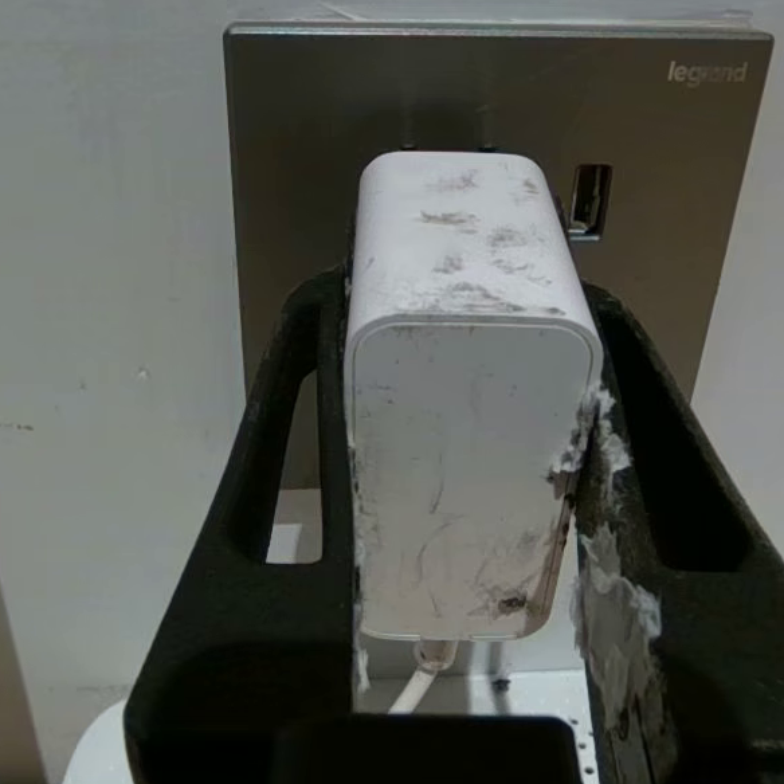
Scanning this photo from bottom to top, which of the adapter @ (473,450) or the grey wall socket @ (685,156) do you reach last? the grey wall socket
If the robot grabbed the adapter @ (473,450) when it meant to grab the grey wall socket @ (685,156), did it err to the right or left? left
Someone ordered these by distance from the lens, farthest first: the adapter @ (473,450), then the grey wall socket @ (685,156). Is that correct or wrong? wrong
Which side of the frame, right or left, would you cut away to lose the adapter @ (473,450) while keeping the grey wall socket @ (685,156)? left
